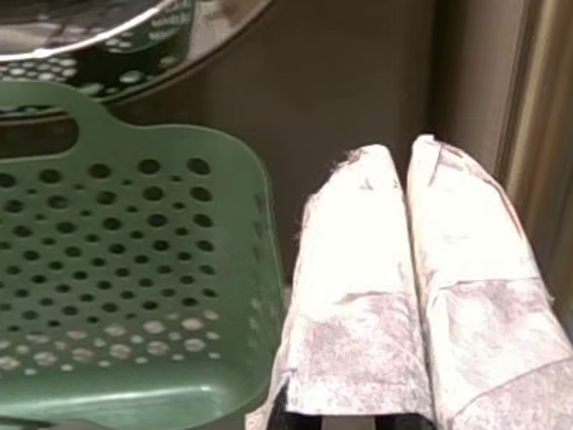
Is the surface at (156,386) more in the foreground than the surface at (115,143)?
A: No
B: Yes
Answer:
A
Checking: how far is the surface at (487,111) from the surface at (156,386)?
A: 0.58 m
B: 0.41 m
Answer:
B
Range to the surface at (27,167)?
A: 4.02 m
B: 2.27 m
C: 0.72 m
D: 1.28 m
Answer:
C
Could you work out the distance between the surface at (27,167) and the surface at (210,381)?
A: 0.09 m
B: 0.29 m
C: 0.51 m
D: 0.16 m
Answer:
B
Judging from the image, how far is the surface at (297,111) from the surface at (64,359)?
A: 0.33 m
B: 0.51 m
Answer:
A
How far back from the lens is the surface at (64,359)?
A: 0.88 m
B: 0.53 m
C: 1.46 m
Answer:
A
